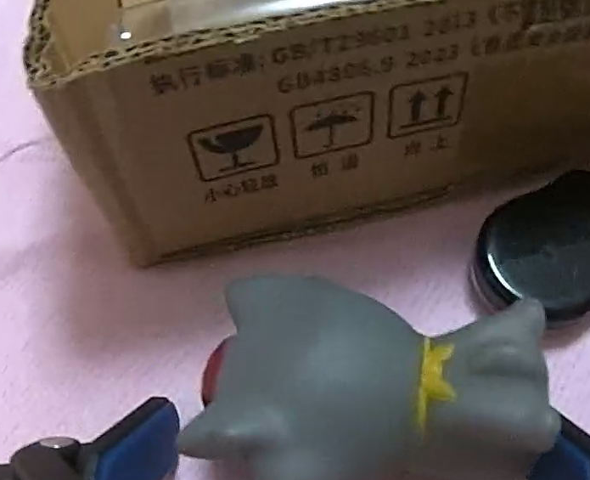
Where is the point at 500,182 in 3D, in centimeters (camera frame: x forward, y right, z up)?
(18.9, 6.3, 1.8)

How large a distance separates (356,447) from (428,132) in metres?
0.08

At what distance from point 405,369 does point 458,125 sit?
0.234 ft

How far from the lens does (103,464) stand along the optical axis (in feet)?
0.35

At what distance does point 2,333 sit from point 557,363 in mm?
160

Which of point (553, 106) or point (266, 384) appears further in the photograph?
point (553, 106)

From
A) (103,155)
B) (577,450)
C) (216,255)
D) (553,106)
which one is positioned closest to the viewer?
(577,450)

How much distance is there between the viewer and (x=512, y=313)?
12.4 cm

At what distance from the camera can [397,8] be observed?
0.12 metres

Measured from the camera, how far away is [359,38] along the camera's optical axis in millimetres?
128

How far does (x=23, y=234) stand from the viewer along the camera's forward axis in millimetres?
192

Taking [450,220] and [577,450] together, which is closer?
[577,450]

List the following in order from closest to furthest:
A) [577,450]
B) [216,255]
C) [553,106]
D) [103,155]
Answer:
1. [577,450]
2. [103,155]
3. [553,106]
4. [216,255]

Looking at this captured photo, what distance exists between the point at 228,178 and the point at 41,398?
0.08 meters

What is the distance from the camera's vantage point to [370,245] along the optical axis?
18.1cm

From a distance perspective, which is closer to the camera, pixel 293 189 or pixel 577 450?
pixel 577 450

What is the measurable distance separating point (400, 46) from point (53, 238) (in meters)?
0.12

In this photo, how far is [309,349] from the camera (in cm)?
12.0

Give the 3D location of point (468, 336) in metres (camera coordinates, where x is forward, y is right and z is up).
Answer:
(0.123, 0.035, -0.019)

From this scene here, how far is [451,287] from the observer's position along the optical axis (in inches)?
6.79

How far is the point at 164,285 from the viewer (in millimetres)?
179

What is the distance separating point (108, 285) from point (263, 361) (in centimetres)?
7.6

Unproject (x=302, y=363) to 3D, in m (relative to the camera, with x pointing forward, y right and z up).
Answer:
(0.119, 0.001, -0.023)
